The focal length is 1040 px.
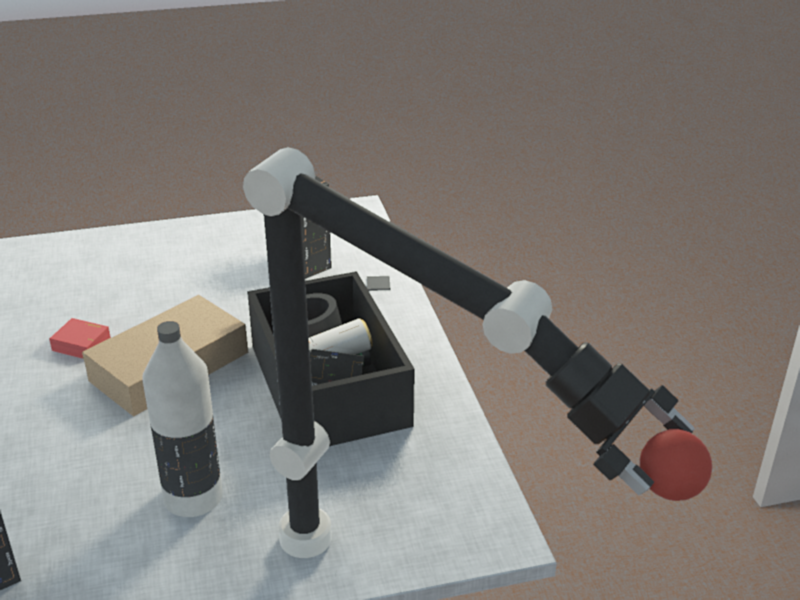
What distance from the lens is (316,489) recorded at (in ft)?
4.658

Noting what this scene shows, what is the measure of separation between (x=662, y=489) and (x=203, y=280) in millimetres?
1197

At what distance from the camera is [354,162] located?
422.4 cm

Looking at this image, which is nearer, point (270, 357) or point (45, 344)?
point (270, 357)

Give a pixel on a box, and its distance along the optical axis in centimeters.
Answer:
(137, 345), 176.1 centimeters

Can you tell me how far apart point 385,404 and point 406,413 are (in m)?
0.046

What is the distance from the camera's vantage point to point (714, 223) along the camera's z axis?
12.565 feet

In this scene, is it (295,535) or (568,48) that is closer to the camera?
(295,535)

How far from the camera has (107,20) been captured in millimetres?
5606

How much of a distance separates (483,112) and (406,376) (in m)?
3.183

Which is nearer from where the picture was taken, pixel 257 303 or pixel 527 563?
pixel 527 563

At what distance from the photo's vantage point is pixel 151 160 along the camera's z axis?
4.228 meters

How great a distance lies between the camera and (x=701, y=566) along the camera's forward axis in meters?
2.476

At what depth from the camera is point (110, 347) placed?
1756 millimetres

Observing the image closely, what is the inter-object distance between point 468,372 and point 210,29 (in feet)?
10.371

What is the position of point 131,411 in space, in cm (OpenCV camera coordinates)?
(-44.0, 18.3, 170.2)

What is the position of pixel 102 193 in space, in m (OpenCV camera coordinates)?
(-1.145, -0.410, 3.994)

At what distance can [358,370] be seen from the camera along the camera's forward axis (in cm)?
165.6
